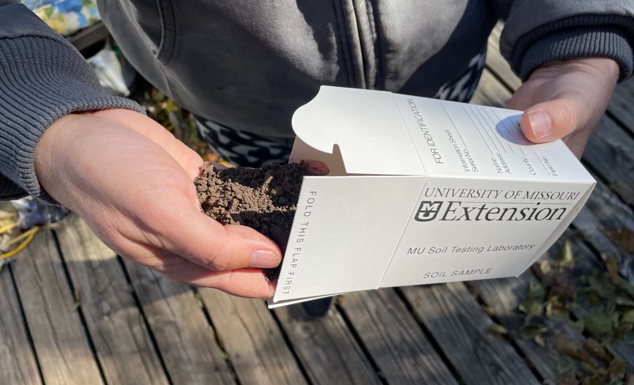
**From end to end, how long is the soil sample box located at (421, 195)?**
17.0 centimetres

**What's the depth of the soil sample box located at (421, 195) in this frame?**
32.2 centimetres

